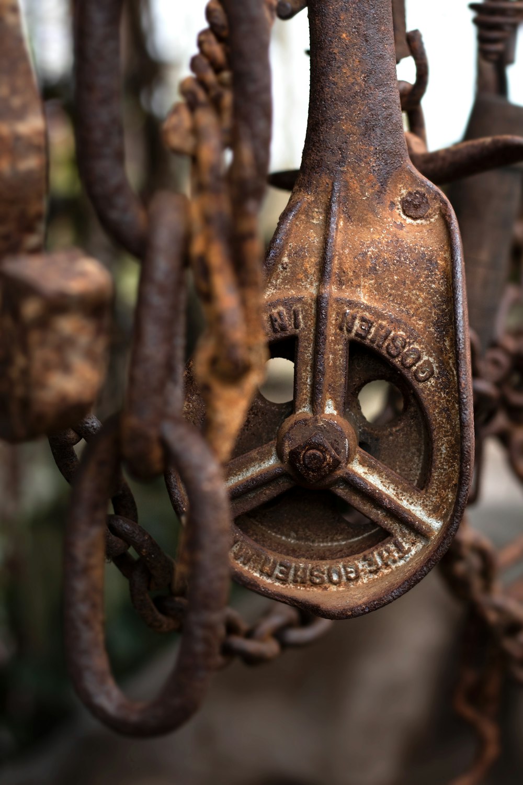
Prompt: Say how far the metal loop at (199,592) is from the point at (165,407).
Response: ~6.5 centimeters

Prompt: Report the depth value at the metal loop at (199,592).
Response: ~42.8 centimeters

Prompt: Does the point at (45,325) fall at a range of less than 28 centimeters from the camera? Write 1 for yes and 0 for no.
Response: 0

